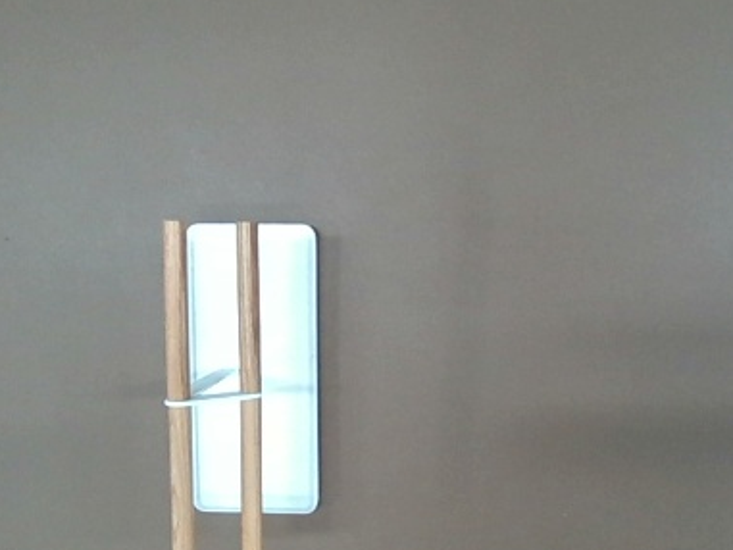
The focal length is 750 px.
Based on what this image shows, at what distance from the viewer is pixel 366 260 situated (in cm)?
61.4

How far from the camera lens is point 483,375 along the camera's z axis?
1.987 ft

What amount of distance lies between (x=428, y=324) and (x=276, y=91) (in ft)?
0.73

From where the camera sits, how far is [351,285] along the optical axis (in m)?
0.62

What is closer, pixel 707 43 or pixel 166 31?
pixel 707 43

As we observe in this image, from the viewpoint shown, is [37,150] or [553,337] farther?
[37,150]

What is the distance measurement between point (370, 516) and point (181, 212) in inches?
11.69

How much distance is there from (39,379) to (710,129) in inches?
23.24

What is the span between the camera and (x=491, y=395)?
0.60 m

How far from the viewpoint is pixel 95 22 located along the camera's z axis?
63.5 cm

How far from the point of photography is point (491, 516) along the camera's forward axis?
60.6 cm

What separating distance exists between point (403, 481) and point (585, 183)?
0.942 feet

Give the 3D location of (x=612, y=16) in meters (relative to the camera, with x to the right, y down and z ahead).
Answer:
(0.195, -0.203, 0.592)

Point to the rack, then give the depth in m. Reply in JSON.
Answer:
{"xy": [285, 372], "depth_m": 0.608}

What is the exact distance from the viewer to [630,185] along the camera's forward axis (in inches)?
23.29

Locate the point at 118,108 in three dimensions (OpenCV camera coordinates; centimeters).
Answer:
(-20.0, -13.3, 63.4)

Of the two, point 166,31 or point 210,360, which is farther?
point 166,31

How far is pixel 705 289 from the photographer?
0.59 m
